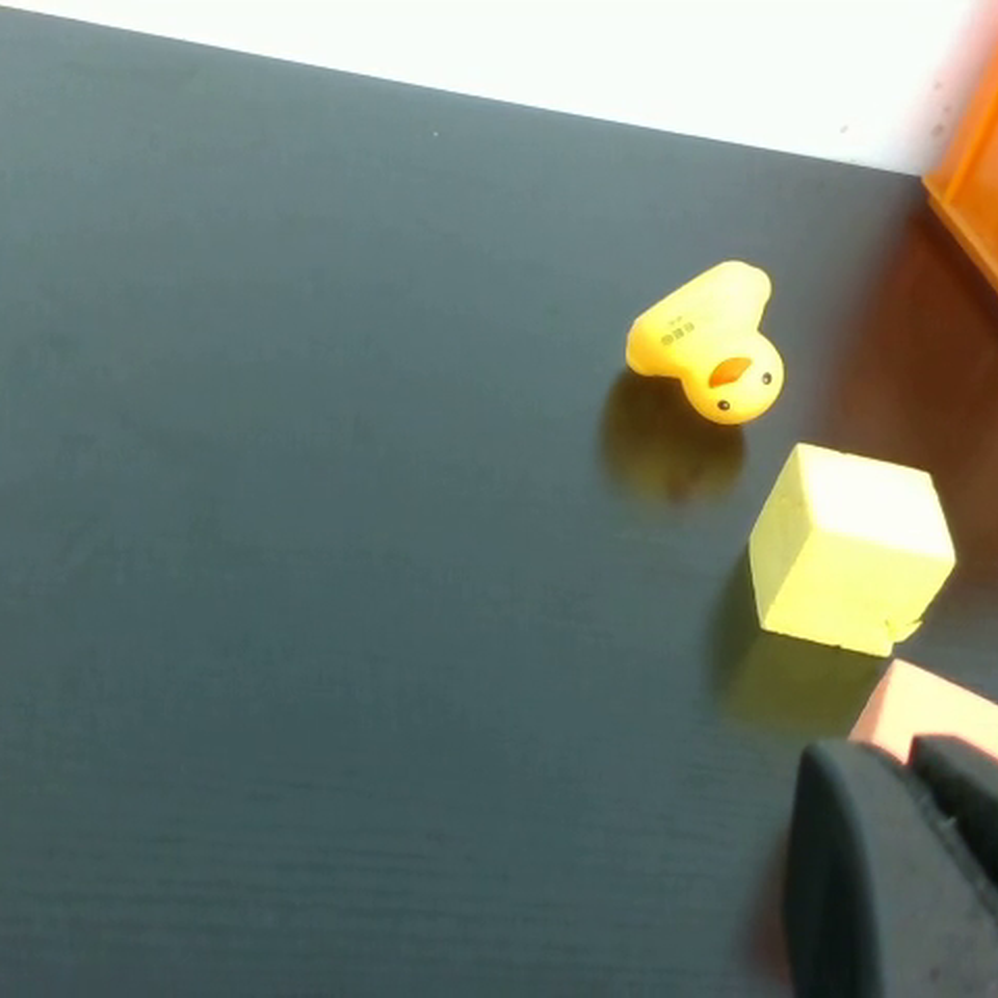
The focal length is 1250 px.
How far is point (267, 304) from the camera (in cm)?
40.5
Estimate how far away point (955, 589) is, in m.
0.359
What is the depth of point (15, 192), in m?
0.428
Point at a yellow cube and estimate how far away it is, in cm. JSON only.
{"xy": [851, 549], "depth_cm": 30.8}
